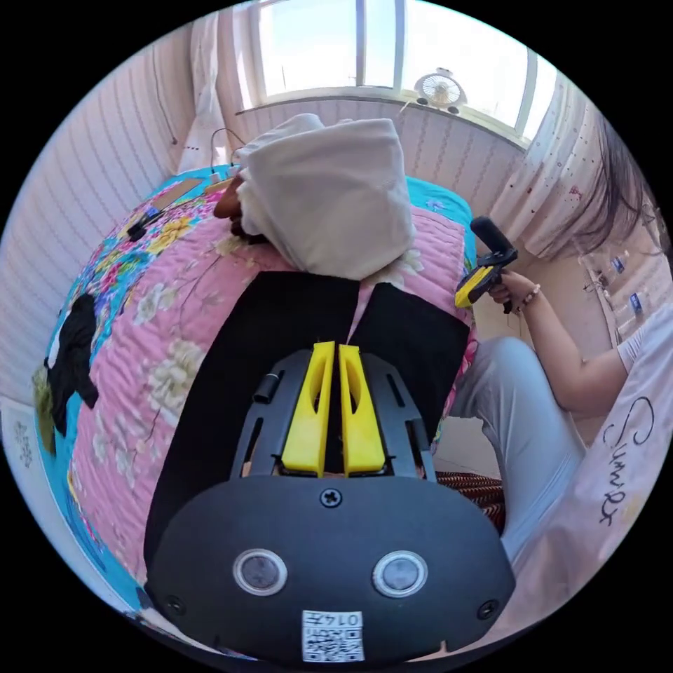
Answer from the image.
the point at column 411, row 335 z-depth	44 cm
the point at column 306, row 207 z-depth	35 cm
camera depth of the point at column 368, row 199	38 cm
